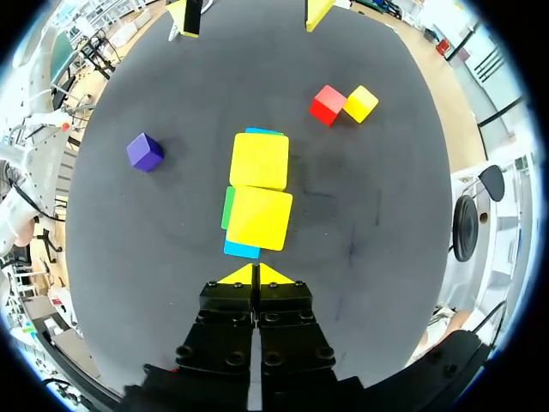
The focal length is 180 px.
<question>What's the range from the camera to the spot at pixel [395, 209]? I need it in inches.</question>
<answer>7.0</answer>
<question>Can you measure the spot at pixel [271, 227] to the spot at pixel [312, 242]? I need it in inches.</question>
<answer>4.0</answer>
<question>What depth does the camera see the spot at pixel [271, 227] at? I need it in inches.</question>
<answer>3.5</answer>
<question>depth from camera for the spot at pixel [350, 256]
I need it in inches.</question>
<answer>6.8</answer>
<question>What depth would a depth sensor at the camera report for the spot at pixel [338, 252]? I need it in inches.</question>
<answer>6.8</answer>
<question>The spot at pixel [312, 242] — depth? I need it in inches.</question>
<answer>6.9</answer>
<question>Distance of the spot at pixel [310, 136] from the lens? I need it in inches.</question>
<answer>7.4</answer>
